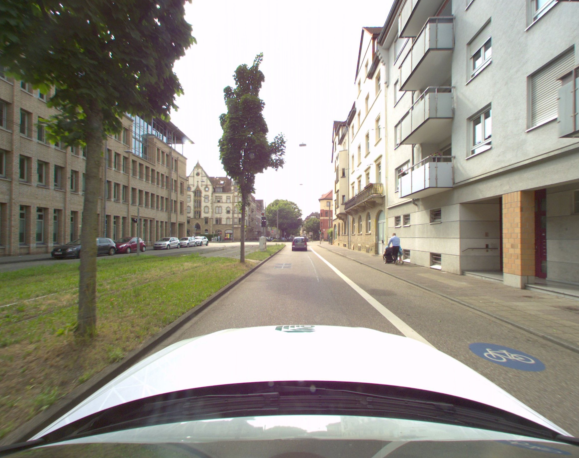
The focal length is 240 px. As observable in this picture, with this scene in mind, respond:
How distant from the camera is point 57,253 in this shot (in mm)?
16033

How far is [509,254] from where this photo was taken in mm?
7261

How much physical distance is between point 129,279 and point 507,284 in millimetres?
12203

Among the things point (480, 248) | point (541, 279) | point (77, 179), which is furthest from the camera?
point (77, 179)

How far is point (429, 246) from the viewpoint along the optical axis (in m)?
11.7

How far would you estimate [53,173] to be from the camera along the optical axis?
779 inches

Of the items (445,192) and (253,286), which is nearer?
(253,286)

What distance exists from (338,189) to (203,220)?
188 feet

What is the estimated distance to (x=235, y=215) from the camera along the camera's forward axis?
79.3 metres

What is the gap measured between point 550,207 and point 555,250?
128 centimetres

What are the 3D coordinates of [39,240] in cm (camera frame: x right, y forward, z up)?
(-1973, 1918, -88)

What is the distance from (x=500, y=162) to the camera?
763 cm

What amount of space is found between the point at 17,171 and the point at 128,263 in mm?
12341

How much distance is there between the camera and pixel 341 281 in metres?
8.24

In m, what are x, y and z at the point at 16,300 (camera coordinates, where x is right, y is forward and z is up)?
(-6.42, 5.71, -1.66)

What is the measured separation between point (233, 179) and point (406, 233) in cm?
1039

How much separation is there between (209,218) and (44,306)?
7617cm

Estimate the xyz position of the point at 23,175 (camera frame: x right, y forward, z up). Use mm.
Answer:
(-20712, 19044, 4073)

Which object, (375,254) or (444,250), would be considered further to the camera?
(375,254)

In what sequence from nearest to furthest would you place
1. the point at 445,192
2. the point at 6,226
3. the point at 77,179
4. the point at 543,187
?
the point at 543,187, the point at 445,192, the point at 6,226, the point at 77,179

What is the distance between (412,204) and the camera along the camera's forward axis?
533 inches

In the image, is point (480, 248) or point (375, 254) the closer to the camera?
point (480, 248)

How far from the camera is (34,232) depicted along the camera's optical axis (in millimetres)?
18166
